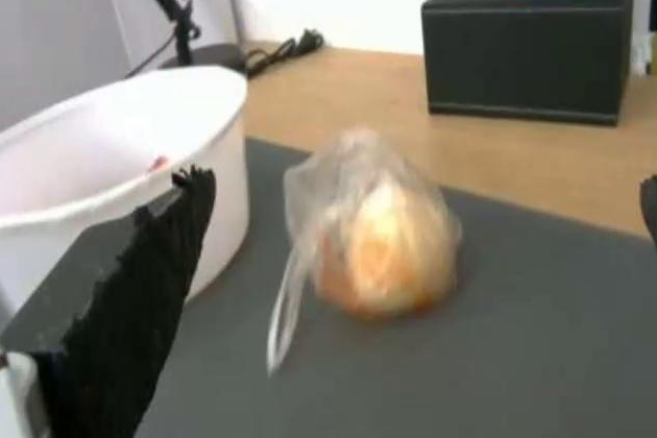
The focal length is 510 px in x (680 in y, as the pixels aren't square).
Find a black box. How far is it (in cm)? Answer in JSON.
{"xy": [519, 43], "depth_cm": 50.6}
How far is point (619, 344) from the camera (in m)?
0.292
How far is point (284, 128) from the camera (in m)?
0.616
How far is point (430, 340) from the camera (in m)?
0.318
